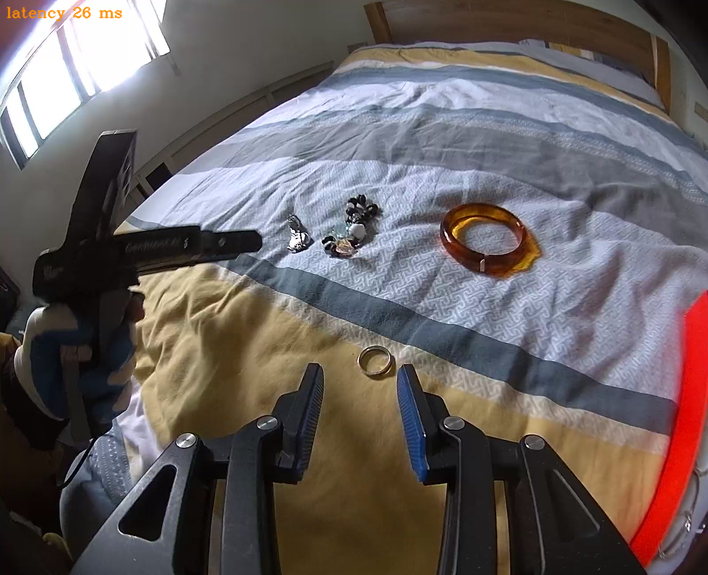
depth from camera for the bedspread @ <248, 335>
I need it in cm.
20.3 centimeters
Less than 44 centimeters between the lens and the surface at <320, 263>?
yes
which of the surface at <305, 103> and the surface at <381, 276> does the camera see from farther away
the surface at <305, 103>
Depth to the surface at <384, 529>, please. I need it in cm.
10.4 centimeters
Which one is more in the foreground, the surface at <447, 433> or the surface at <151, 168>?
the surface at <447, 433>
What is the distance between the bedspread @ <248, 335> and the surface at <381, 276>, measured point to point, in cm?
11.4 centimeters
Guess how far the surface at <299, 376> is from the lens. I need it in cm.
17.1 centimeters
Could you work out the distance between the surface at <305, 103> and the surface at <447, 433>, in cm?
97.8 centimeters
